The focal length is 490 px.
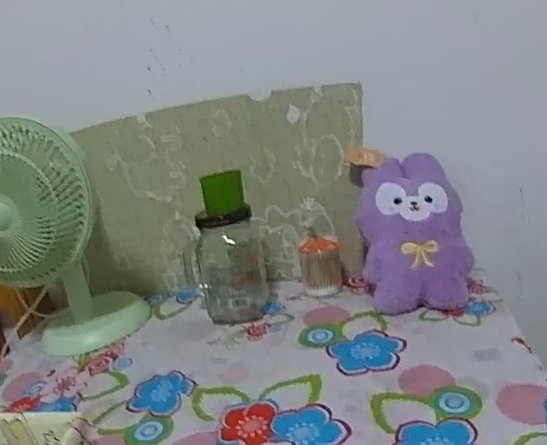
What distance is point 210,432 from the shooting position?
0.399m

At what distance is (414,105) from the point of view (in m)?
0.657

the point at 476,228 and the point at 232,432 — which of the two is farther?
the point at 476,228

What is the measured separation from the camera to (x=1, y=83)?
72.4cm

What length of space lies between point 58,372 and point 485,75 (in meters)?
0.693

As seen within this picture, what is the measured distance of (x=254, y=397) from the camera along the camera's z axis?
0.442 meters

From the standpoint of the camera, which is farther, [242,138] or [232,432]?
[242,138]

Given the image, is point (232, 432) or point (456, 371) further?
point (456, 371)

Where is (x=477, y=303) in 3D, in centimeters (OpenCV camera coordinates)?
(25.3, 9.5, 56.8)

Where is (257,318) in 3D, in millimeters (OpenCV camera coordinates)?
(-21, 122, 618)

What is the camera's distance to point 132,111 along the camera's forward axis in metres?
0.715

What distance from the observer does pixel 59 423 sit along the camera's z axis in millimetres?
287

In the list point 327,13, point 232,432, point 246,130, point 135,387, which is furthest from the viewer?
point 246,130

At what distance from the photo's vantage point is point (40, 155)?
515mm

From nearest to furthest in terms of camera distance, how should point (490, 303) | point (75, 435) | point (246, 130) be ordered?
point (75, 435) → point (490, 303) → point (246, 130)

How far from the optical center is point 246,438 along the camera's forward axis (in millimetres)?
384

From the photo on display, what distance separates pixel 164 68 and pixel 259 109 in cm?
15.8

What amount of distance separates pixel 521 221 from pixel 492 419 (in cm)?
40.8

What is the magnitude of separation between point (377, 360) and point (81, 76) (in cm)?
60.4

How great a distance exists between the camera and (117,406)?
18.37 inches

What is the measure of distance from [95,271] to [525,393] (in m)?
0.668

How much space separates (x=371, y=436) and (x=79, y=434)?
0.743ft

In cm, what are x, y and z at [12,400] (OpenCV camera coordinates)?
(-33.1, 19.0, 51.5)
